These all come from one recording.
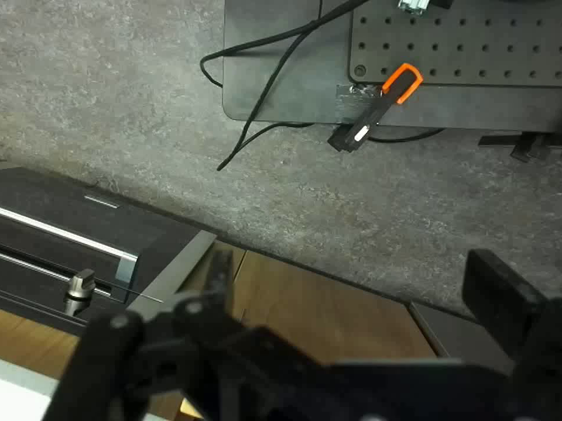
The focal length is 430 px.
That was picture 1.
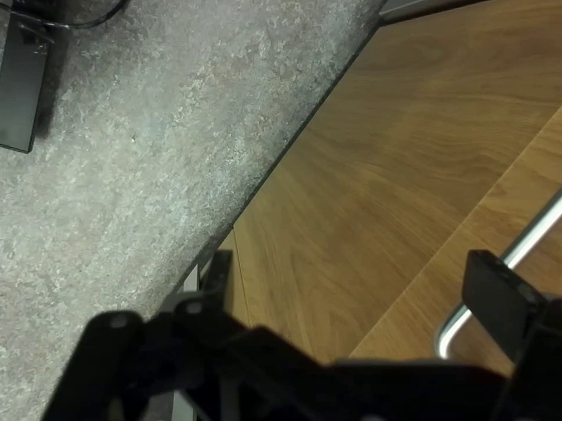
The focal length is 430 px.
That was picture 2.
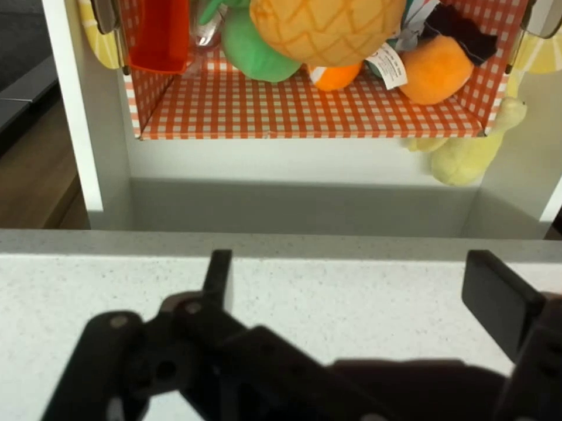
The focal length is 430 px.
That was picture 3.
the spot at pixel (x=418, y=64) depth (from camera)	312 millimetres.
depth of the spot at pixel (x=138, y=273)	291 millimetres.
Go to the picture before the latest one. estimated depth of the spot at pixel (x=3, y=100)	737 millimetres.
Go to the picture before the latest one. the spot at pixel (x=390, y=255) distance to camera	361 millimetres.
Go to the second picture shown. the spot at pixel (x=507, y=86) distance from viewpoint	368 millimetres.
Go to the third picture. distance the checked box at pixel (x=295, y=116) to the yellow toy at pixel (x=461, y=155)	171 millimetres.
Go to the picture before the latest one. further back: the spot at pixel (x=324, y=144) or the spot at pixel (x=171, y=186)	The spot at pixel (x=171, y=186).
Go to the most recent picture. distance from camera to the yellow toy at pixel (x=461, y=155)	398 millimetres.
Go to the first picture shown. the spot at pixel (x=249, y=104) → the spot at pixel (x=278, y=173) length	764 millimetres.
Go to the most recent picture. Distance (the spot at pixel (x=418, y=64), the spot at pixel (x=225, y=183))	217 millimetres.
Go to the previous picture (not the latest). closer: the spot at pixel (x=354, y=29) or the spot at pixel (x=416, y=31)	The spot at pixel (x=416, y=31).
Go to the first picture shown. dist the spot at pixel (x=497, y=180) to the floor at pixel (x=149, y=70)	1031 millimetres.
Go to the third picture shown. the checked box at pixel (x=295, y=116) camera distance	323 millimetres.
